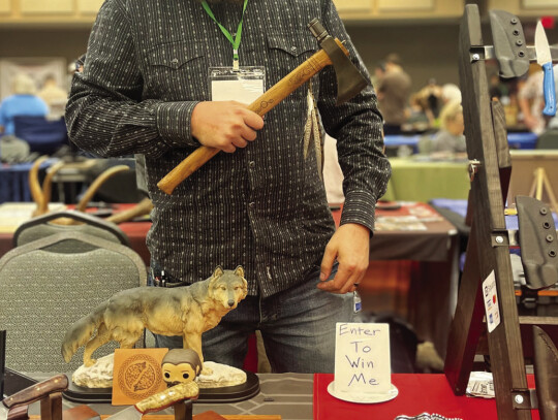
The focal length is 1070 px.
What does the small white card located at <362, 358> measure across in m? Reply in plain English. Something like 0.09 m.
Before I go further, how long is the wolf figurine located at <157, 315> in m? Reply in plain English. Approximately 0.31 m.
The id badge located at <237, 84>: how long in m? Reply in plain English. I'd put the id badge located at <237, 84> at 0.10 m.
Can you tell how far the wolf figurine located at <157, 315> is from the camera in m? Reply in plain English. About 1.74 m from the camera.
